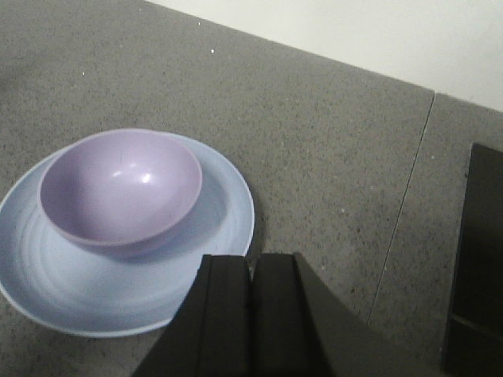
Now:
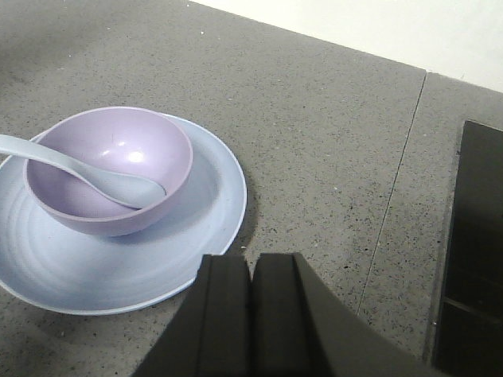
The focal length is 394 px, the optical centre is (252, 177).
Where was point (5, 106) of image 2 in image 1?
[20, 124]
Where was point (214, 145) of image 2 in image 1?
[223, 166]
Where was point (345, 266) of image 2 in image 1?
[352, 290]
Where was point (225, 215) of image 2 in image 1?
[233, 236]
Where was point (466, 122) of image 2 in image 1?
[474, 144]
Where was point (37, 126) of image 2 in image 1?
[51, 145]
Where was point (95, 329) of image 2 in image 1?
[103, 350]
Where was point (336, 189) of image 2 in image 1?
[343, 211]
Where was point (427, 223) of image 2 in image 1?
[434, 248]
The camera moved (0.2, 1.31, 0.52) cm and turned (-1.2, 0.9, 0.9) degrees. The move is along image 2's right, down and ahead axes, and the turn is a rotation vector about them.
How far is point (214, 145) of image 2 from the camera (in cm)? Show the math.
In image 1: (223, 166)
Lens distortion: small
Without the rotation = (223, 166) rotated by (1.2, -0.9, -0.9) degrees = (217, 158)
Disparity in y = 158 - 145 = 13 px
Pixels from centre = 158 - 177 = -19 px
Depth = (focal length × move down - pixels from centre × move ahead) / disparity = (394 × 1.31 - (-19) × 0.52) / 13 = (516.14 - (-9.88)) / 13 = 526.02 / 13 = 40.5 cm
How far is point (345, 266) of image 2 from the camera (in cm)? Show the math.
In image 1: (352, 290)
Lens distortion: small
Without the rotation = (352, 290) rotated by (1.2, -0.9, -0.9) degrees = (347, 279)
Disparity in y = 279 - 266 = 13 px
Pixels from centre = 279 - 177 = 102 px
Depth = (focal length × move down - pixels from centre × move ahead) / disparity = (394 × 1.31 - 102 × 0.52) / 13 = (516.14 - 53.04) / 13 = 463.1 / 13 = 35.6 cm
